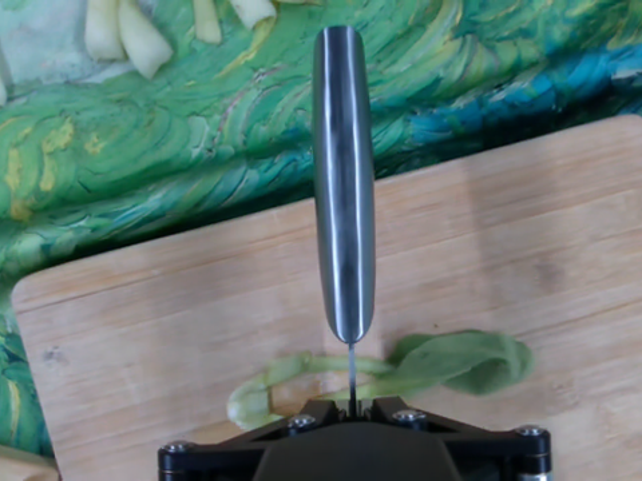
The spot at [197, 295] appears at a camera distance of 30.7cm.
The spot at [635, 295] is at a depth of 29.5cm.
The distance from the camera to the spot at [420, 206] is 30.2cm.
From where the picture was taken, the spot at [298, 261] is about 30.4cm away.
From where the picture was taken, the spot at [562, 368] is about 29.6cm away.
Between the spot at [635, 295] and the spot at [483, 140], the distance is 10.9cm.
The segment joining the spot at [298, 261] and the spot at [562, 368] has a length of 14.3cm.
